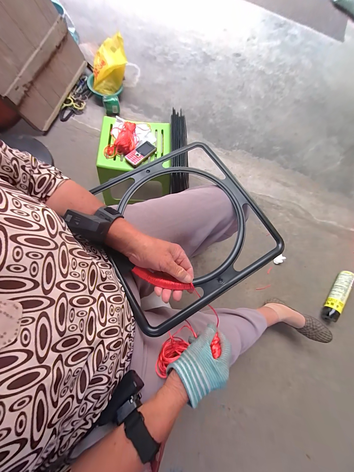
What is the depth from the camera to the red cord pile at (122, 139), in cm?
71.2
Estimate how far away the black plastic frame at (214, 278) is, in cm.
36.7
